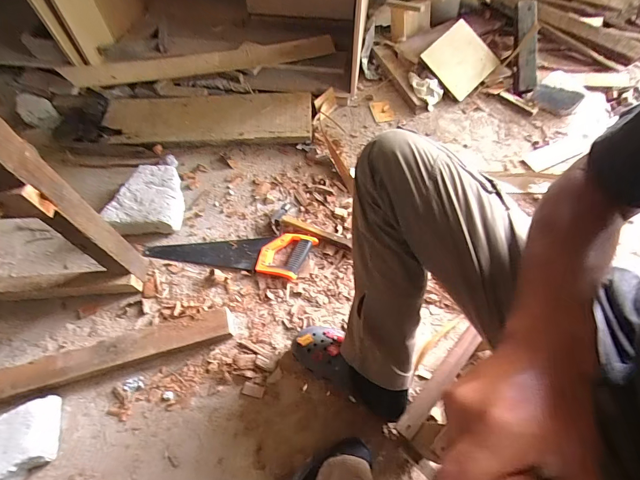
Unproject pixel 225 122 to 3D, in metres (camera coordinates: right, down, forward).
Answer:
(-0.295, -0.366, 1.019)

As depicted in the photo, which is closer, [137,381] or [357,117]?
[137,381]

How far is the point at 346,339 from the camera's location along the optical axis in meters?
0.610

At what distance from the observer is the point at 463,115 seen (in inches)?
42.33

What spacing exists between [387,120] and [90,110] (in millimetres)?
973

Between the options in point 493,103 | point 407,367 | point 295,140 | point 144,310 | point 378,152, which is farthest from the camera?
point 493,103

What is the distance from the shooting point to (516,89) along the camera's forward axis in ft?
3.631

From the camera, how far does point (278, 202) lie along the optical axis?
915 millimetres

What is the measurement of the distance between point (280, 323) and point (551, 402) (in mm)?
615

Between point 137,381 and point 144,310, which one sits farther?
point 144,310

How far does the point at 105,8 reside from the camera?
1.126 meters

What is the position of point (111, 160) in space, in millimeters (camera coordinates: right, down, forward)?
(-637, -241, 995)

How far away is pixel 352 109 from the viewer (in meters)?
1.112

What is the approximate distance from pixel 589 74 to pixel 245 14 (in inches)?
50.61

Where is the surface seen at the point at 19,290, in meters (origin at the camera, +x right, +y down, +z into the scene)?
(-0.674, 0.112, 0.731)

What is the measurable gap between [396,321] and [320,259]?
1.030ft

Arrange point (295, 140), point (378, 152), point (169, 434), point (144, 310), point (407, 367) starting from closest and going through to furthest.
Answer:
point (378, 152) → point (407, 367) → point (169, 434) → point (144, 310) → point (295, 140)

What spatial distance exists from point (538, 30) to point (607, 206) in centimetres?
116.4

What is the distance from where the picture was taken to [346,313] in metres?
0.759

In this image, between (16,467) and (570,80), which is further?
(570,80)

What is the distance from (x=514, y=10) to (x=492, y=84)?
0.990 ft

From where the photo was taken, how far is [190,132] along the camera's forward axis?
3.290ft

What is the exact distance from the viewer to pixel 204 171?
3.211 ft
